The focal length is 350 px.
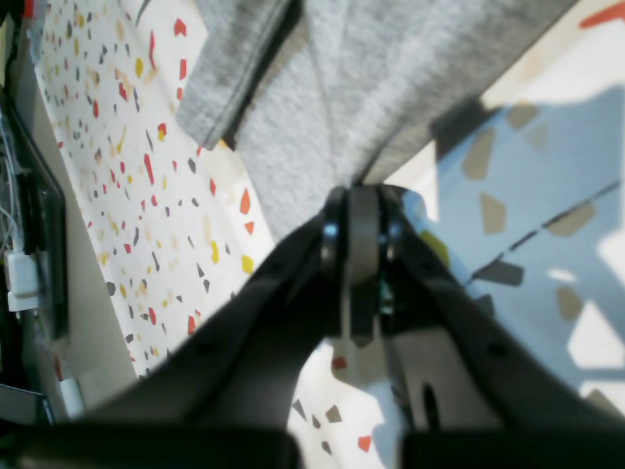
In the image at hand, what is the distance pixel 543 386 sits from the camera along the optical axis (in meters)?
0.052

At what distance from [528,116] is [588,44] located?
0.062 ft

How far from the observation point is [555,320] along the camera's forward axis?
85 millimetres

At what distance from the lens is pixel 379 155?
11.2 cm

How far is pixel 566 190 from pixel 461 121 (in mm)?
33

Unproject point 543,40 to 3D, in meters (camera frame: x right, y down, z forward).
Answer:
(0.055, -0.046, 0.077)

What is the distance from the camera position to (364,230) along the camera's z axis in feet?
0.308

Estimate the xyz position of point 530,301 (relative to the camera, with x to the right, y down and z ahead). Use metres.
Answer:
(0.059, 0.018, 0.089)

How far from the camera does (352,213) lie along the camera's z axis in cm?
9.8

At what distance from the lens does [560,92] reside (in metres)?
0.077

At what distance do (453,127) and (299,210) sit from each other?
0.225 ft

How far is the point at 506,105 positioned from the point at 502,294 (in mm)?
51

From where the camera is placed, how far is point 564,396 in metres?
0.050

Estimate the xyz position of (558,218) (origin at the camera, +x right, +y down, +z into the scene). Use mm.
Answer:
(62, -4, 81)

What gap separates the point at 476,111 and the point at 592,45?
0.093 ft

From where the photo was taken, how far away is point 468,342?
61mm

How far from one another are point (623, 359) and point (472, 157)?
0.208ft

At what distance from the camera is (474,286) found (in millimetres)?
99
